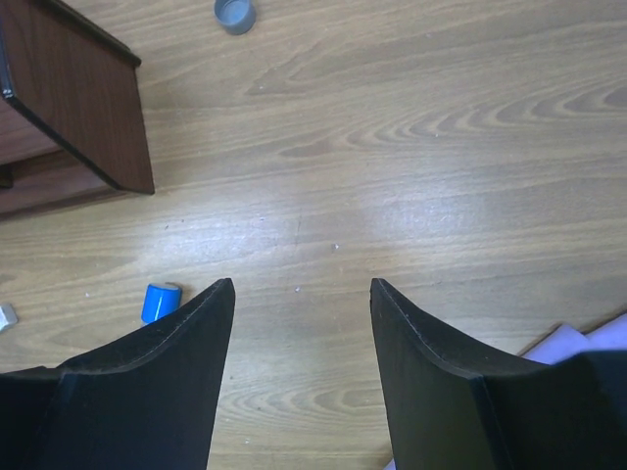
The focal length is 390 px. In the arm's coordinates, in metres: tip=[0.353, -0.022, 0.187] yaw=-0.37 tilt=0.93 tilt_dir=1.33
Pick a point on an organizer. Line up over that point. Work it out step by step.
Organizer: pixel (73, 108)
Going straight down, the gripper lands at: (347, 270)
Error right in the picture ≈ -0.181 m
Error up in the picture ≈ 0.119 m
Picture right, in the arm's axes = (cos(yaw), sin(yaw)) = (cos(-0.37), sin(-0.37)) = (0.932, -0.362)
Picture up, in the arm's axes = (-sin(yaw), cos(yaw)) = (0.362, 0.932)
Move = error right × picture right + error up × picture up = -0.181 × (0.932, -0.362) + 0.119 × (0.362, 0.932) = (-0.126, 0.176) m
Target = tip + move = (0.353, -0.022) + (-0.126, 0.176) = (0.227, 0.154) m
Distance to move = √((-0.126)² + 0.176²) = 0.216 m
Lined up before moving (within 0.02 m)? 0.216 ≥ 0.02, so no
